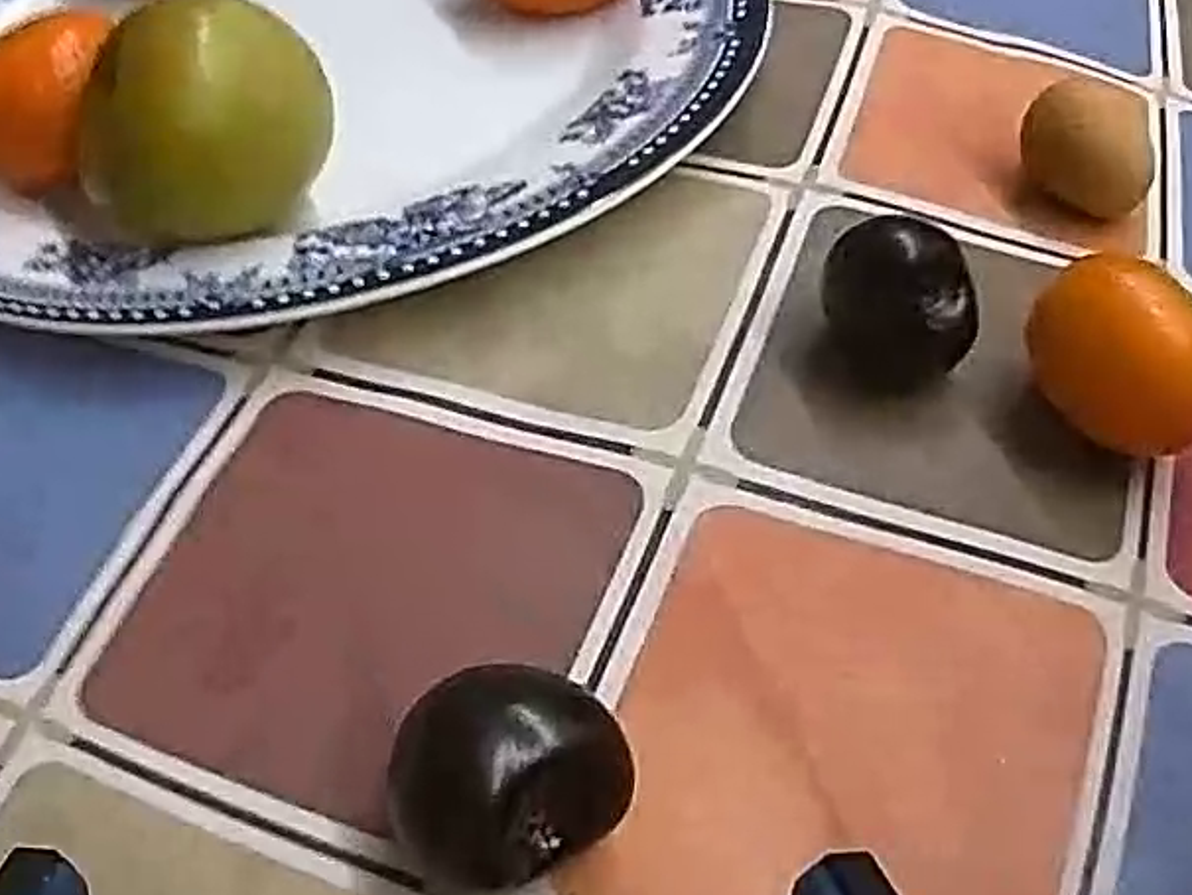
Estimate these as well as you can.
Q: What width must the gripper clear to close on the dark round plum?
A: 2.9 cm
